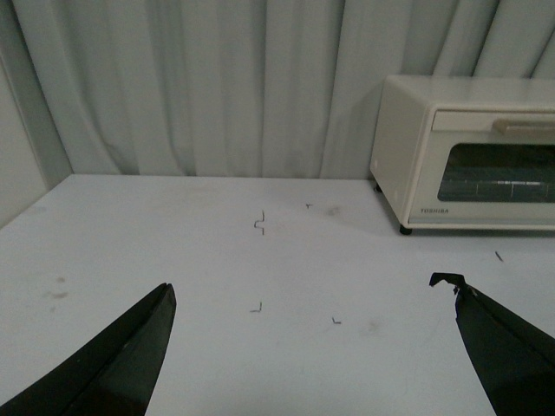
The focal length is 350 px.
Query: What's the z-distance of the point at (199, 100) from the camera?
Result: about 59.2 cm
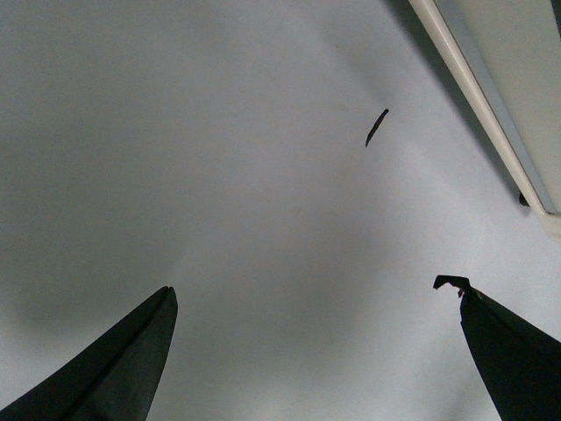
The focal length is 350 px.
Query: What's the z-distance of the point at (227, 191) from the camera?
Result: about 12.7 cm
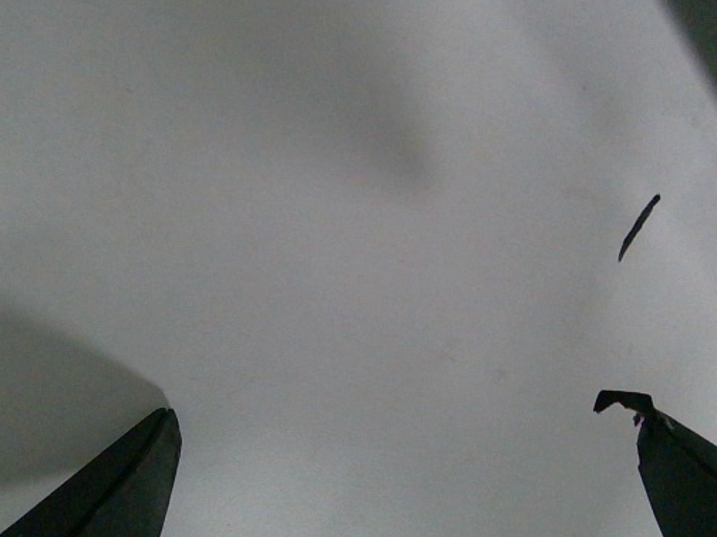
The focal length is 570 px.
Query: What's the z-distance of the point at (353, 185) from the camera?
Result: about 11.0 cm
